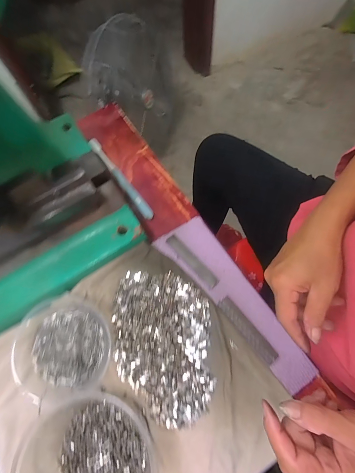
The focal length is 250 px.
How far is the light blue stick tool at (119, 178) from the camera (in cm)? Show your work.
Opposite edges: (91, 139), (151, 219)
True size parallel to the image plane: about 17.1 cm
Apparent size = sqrt((151 - 91)^2 + (219 - 139)^2) = 100 px
Distance = focal length * true size / apparent size = 250 * 17.1 / 100 = 42.8 cm
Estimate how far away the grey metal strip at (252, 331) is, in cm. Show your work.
Opposite edges: (221, 300), (274, 361)
True size parallel to the image plane: about 10.9 cm
Apparent size = sqrt((274 - 221)^2 + (361 - 300)^2) = 81 px
Distance = focal length * true size / apparent size = 250 * 10.9 / 81 = 33.6 cm
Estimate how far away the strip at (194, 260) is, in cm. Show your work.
Opposite edges: (168, 237), (215, 286)
True size parallel to the image plane: about 10.2 cm
Apparent size = sqrt((215 - 168)^2 + (286 - 237)^2) = 68 px
Distance = focal length * true size / apparent size = 250 * 10.2 / 68 = 37.5 cm
